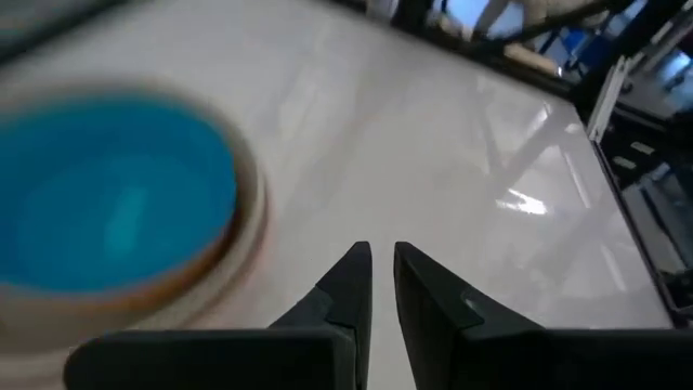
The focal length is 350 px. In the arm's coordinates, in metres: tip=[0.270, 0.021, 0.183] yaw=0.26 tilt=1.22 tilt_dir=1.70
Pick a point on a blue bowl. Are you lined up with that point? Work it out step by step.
Blue bowl: at (119, 179)
Where the gripper would land, going straight down: below the image
Error right in the image ~ -0.129 m
Error up in the image ~ 0.101 m
Image right, in the arm's axes = (cos(yaw), sin(yaw)) = (cos(0.26), sin(0.26)) = (0.966, 0.257)
Image up, in the arm's axes = (-sin(yaw), cos(yaw)) = (-0.257, 0.966)
Move = error right * image right + error up * image up = -0.129 * (0.966, 0.257) + 0.101 * (-0.257, 0.966) = (-0.151, 0.064) m
Goal = tip + move = (0.270, 0.021) + (-0.151, 0.064) = (0.119, 0.085) m
Length of the move = sqrt((-0.151)**2 + 0.064**2) = 0.164 m
Lined up (within 0.02 m)? 0.164 >= 0.02, so no
